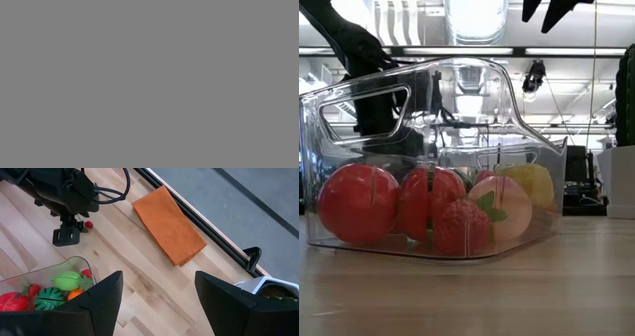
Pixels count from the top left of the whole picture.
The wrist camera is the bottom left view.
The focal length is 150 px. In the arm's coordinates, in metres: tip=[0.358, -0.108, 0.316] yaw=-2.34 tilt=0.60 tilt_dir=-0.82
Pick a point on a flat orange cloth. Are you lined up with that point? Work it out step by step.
Flat orange cloth: pixel (169, 224)
Going straight down, the gripper lands at: (149, 286)
Gap right in the picture ≈ 0.059 m
Gap up in the picture ≈ 0.184 m
Picture right, in the arm's axes = (cos(yaw), sin(yaw)) = (cos(-2.34), sin(-2.34)) = (-0.696, -0.718)
Picture up, in the arm's axes = (-sin(yaw), cos(yaw)) = (0.718, -0.696)
Move = gap right × picture right + gap up × picture up = 0.059 × (-0.696, -0.718) + 0.184 × (0.718, -0.696) = (0.091, -0.170) m
Goal = tip + move = (0.358, -0.108) + (0.091, -0.170) = (0.449, -0.278) m
Distance to move = √(0.091² + (-0.170)²) = 0.193 m
Lined up (within 0.02 m)? 0.193 ≥ 0.02, so no
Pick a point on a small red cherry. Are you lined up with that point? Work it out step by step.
Small red cherry: pixel (87, 225)
Going straight down, the gripper lands at: (149, 286)
Gap right in the picture ≈ -0.180 m
Gap up in the picture ≈ 0.172 m
Picture right, in the arm's axes = (cos(yaw), sin(yaw)) = (cos(-2.34), sin(-2.34)) = (-0.696, -0.718)
Picture up, in the arm's axes = (-sin(yaw), cos(yaw)) = (0.718, -0.696)
Move = gap right × picture right + gap up × picture up = -0.180 × (-0.696, -0.718) + 0.172 × (0.718, -0.696) = (0.249, 0.010) m
Goal = tip + move = (0.358, -0.108) + (0.249, 0.010) = (0.607, -0.098) m
Distance to move = √(0.249² + 0.010²) = 0.249 m
Lined up (within 0.02 m)? 0.249 ≥ 0.02, so no
